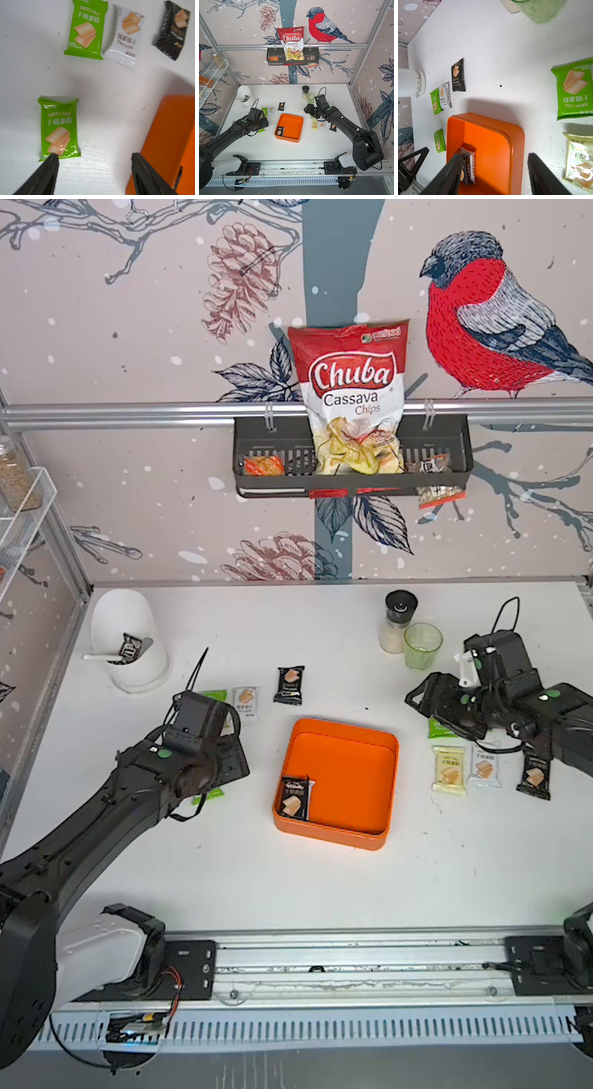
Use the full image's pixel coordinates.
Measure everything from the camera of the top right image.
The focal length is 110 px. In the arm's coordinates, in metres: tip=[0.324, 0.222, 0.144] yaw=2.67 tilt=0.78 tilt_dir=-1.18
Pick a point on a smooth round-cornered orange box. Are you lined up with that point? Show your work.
Smooth round-cornered orange box: at (518, 140)
Spot straight below the gripper: (537, 127)
Gap right in the image ≈ -0.024 m
Gap up in the image ≈ -0.020 m
Image right, in the arm's axes = (cos(yaw), sin(yaw)) = (cos(2.67), sin(2.67)) = (-0.891, 0.454)
Image up, in the arm's axes = (-sin(yaw), cos(yaw)) = (-0.454, -0.891)
Move = gap right × image right + gap up × image up = -0.024 × (-0.891, 0.454) + (-0.020) × (-0.454, -0.891) = (0.030, 0.007) m
Goal = tip + move = (0.324, 0.222) + (0.030, 0.007) = (0.354, 0.229) m
Length of the move = √(0.030² + 0.007²) = 0.031 m
Lined up (within 0.02 m)? 0.031 ≥ 0.02, so no
